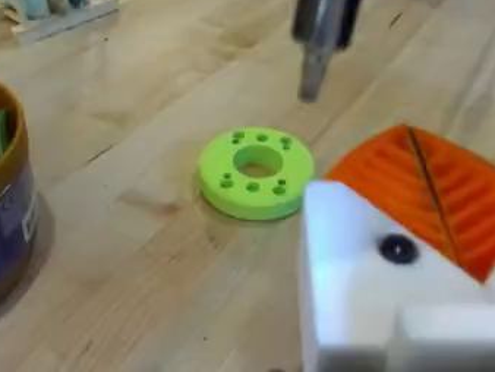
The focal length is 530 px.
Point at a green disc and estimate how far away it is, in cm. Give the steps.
Location: (254, 161)
Opposite edges: (198, 174), (312, 174)
Apparent span = 312 − 198 = 114 px
Real span ≈ 8.4 cm
Depth = focal length × real span / apparent span = 530 × 8.4 / 114 = 39.1 cm
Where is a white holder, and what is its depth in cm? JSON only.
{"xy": [30, 28], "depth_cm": 55.7}
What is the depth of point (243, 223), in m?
0.38
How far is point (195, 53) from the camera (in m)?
0.57
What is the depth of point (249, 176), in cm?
41.1
